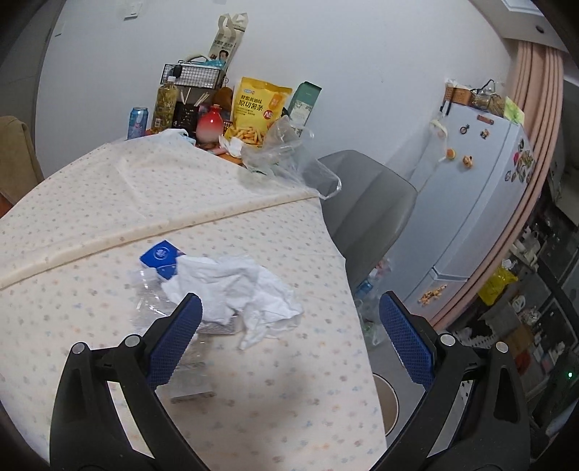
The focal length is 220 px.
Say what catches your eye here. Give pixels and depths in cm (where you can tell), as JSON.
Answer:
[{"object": "wire basket", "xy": [192, 74]}, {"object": "crumpled white tissue", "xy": [239, 290], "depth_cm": 18.9}, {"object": "clear plastic bag", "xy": [290, 159]}, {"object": "cloth-covered table", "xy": [109, 203], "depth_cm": 30.3}, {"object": "blue-and-white wrapper", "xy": [161, 256], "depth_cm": 24.9}]

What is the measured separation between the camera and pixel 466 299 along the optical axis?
1.041 metres

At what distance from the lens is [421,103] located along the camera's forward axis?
94.4cm

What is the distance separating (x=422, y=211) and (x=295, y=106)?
0.850m

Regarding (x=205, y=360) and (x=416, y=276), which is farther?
(x=416, y=276)

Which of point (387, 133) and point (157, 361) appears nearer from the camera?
point (157, 361)

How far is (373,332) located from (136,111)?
1363 mm

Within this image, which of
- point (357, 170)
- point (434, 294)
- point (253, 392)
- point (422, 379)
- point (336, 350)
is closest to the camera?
point (422, 379)

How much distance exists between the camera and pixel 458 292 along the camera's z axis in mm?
1085

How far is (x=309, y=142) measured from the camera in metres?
1.045

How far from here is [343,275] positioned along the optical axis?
39.4cm

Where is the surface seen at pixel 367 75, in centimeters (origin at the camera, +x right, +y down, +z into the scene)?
(38.9, -78.4, 86.1)

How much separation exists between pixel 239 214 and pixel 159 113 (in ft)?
2.002

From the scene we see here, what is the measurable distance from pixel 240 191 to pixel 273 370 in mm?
406

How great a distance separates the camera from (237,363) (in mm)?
200

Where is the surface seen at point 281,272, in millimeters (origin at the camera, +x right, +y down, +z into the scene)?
(-12, 63, 341)

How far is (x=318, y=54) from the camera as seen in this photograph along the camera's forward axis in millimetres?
791

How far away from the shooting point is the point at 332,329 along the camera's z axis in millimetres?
281
